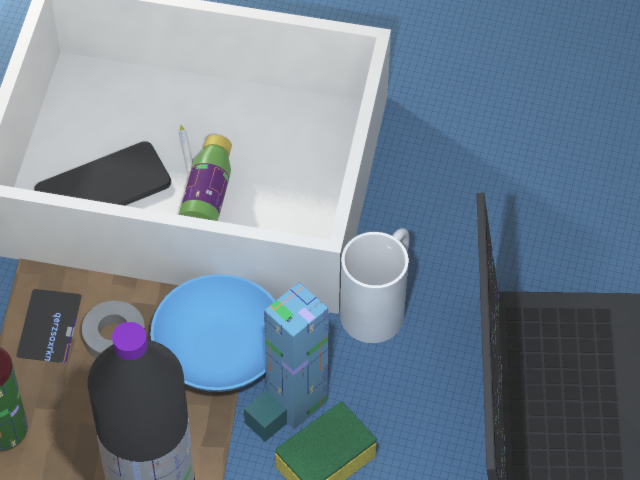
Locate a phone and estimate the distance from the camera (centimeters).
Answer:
(113, 177), 219.1 centimeters

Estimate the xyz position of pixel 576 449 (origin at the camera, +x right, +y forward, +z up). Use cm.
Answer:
(26.2, 200.6, -21.4)

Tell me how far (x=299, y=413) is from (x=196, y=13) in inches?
18.93

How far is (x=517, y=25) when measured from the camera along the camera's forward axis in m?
2.329

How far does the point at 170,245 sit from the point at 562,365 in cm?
43.0

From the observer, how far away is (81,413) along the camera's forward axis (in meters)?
2.036

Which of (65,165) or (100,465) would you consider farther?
(65,165)

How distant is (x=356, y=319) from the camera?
6.747 ft

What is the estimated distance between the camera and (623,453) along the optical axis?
6.573 feet

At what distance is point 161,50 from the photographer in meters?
2.259

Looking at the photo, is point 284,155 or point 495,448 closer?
point 495,448

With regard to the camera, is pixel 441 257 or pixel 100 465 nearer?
pixel 100 465

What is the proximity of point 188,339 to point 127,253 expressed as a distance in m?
0.112

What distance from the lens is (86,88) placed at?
89.36 inches

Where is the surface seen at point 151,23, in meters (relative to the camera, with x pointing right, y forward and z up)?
(-0.191, 2.221, 0.245)

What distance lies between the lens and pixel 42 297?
6.932 ft

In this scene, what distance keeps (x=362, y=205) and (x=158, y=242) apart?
0.251 m

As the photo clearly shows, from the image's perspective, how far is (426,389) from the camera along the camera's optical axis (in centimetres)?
205.7

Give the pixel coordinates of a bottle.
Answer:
[140,409]
